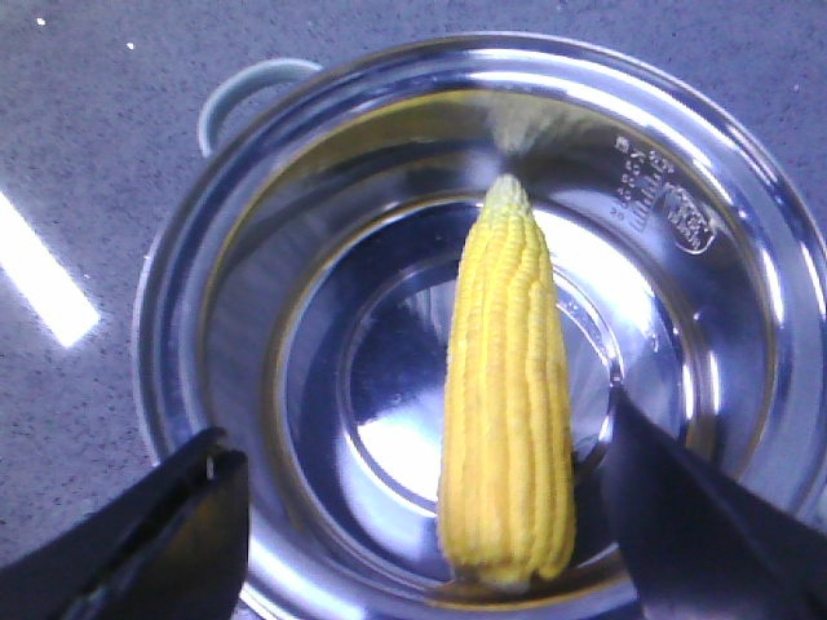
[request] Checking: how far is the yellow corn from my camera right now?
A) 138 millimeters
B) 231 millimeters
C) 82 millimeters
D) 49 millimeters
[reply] B) 231 millimeters
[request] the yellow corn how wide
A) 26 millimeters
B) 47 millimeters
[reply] B) 47 millimeters
